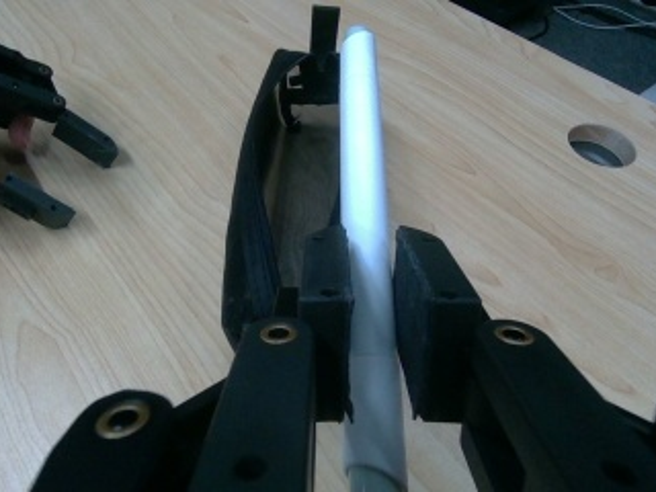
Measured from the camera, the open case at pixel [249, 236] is 7.5 inches away.
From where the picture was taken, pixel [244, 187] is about 8.0 inches away.
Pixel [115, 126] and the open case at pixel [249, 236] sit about 8.5 inches from each other.
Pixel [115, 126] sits 13.3 inches from the camera.
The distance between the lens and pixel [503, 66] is 15.9 inches.
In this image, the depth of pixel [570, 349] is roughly 9.5 inches.
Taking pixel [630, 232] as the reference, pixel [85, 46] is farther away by 4.4 inches.
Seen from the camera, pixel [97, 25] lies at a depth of 16.8 inches.
